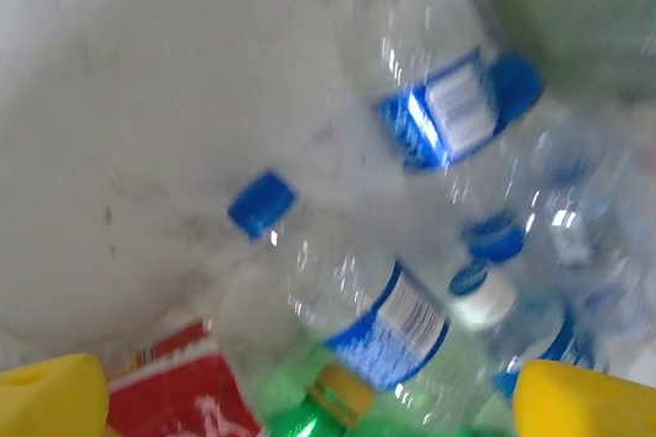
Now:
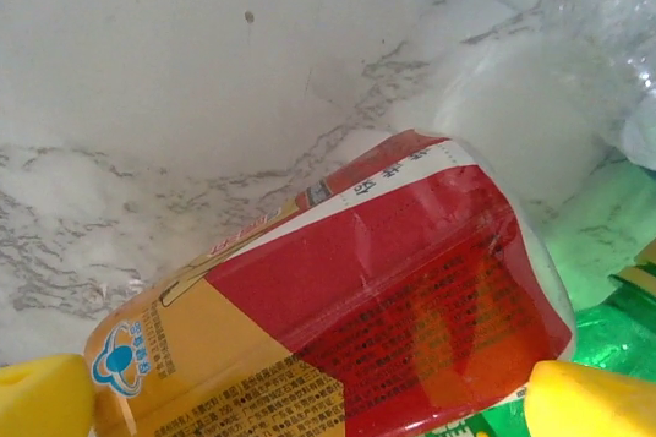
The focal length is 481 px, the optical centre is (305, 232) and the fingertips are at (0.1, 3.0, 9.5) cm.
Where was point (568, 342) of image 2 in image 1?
[258, 433]
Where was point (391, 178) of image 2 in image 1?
[182, 354]
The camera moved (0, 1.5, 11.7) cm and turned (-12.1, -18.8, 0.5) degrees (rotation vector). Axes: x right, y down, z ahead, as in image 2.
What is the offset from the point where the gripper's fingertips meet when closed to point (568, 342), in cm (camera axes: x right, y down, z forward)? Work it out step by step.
Match in image 1: (258, 433)
Lens distortion: small
Corrected for the turn = (258, 433) rotated by (12.1, 18.8, -0.5) degrees = (418, 324)
Parallax in x = 418 - 568 = -150 px
Pixels from centre = 418 - 305 = 113 px
Depth = (focal length · move right - pixels from centre · move ahead) / parallax = (481 · 0 - 113 · 11.7) / (-150) = (0 - 1322.1) / (-150) = -1322.1 / (-150) = 8.8 cm
Right of the camera = (x - centre x) · depth / focal length = (568 - 305) · 8.8 / 481 = 4.8 cm
Down from the camera = (y - centre y) · depth / focal length = (342 - 232) · 8.8 / 481 = 2.0 cm
Offset = (right, down, depth) - fingertips = (4.8, 2.0, 8.8) - (0.1, 3.0, 9.5) = (4.7, -1.0, -0.7) cm
Would closing now pinch that exact spot? maybe
